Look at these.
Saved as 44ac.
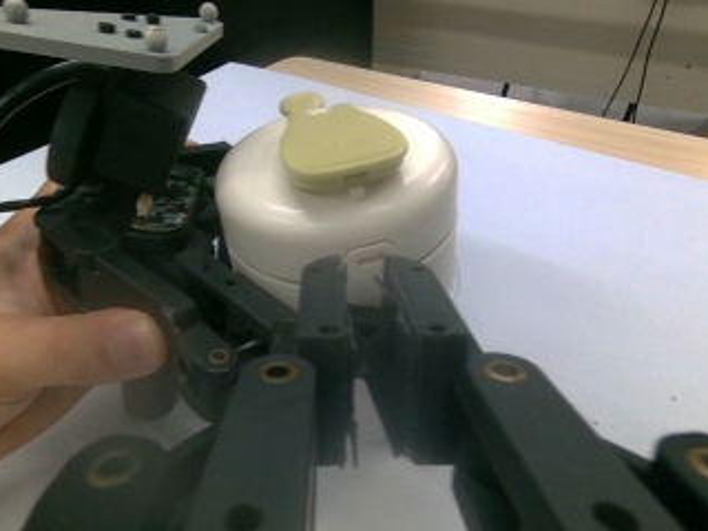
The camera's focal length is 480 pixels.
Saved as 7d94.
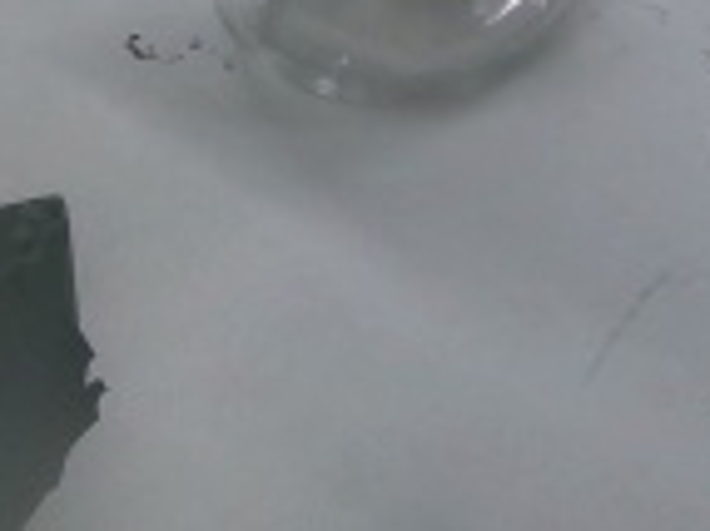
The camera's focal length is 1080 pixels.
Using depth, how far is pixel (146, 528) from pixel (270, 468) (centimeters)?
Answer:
2.0
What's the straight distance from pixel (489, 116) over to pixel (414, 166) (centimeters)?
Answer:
2.0
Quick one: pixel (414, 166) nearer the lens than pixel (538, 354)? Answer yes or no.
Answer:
no
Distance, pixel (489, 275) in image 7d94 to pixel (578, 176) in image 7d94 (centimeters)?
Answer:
3.0
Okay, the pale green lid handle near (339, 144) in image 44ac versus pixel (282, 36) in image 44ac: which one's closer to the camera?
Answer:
pale green lid handle near (339, 144) in image 44ac
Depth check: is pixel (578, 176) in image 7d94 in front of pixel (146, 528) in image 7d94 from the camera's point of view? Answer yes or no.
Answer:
no
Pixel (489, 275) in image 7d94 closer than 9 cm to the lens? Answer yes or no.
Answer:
no
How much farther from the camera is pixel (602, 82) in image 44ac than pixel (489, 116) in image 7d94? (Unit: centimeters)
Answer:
110.3
